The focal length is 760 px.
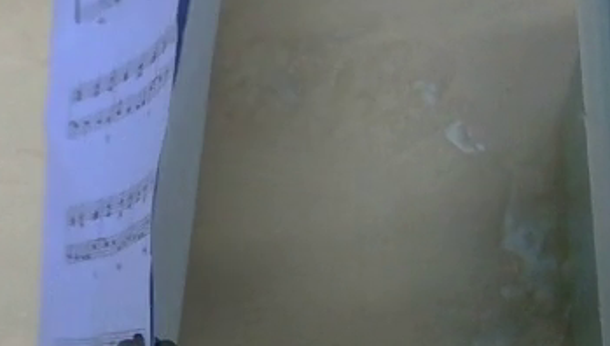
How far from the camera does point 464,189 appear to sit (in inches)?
11.52

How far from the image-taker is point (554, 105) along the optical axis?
0.973ft

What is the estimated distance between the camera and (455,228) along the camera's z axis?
29.0 centimetres

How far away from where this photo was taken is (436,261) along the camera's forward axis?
11.31 inches

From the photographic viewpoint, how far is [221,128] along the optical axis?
308mm

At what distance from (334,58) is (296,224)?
68 mm

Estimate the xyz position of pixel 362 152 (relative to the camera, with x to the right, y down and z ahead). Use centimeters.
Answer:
(2.0, -0.8, 29.9)

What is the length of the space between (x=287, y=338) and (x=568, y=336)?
9.5 cm

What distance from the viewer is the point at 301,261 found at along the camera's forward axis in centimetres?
29.2

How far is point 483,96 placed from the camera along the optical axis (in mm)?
300

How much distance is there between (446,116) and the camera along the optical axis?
11.79 inches

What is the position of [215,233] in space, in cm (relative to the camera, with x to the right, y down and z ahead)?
(-3.6, 2.4, 29.7)

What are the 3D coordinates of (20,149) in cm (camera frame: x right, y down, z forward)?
(-12.5, -1.0, 31.6)

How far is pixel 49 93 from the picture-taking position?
314 millimetres
